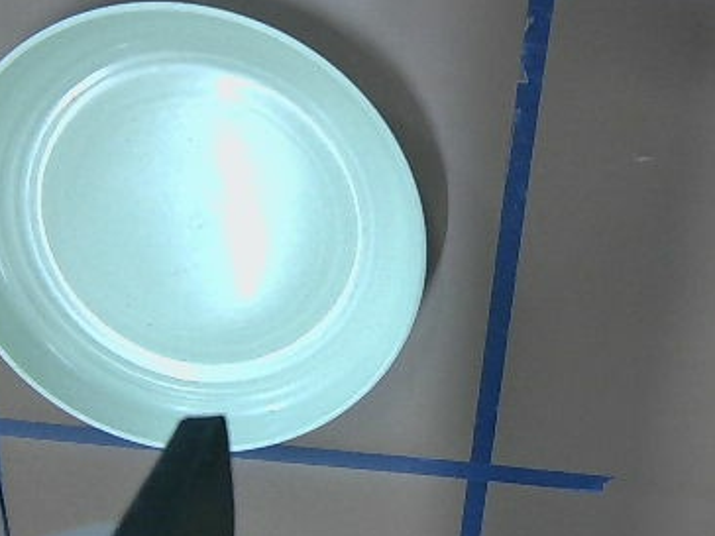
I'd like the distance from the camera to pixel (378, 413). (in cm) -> Seen from the camera, pixel (378, 413) lies at a depth of 43 centimeters.
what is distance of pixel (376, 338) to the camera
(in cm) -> Measured from the camera, pixel (376, 338) is 39 centimeters away.
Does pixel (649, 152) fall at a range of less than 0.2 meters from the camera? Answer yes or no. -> No.
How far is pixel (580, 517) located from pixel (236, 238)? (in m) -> Measured in 3D, the distance from pixel (580, 517) to pixel (236, 238) is 0.21 meters.
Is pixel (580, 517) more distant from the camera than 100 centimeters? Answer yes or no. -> No.
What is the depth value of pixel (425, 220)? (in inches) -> The range from the camera to pixel (425, 220) is 15 inches.
